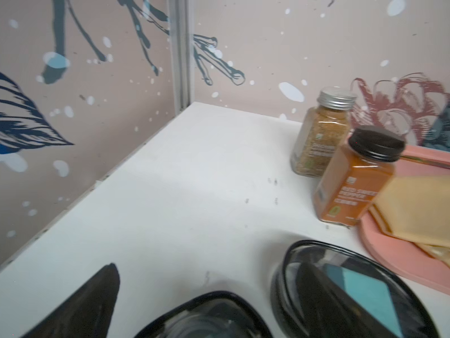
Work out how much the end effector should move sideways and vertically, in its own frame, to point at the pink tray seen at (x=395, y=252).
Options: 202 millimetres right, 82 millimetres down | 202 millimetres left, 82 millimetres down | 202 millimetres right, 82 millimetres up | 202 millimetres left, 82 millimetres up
202 millimetres right, 82 millimetres down
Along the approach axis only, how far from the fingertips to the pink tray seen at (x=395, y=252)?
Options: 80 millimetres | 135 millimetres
80 millimetres
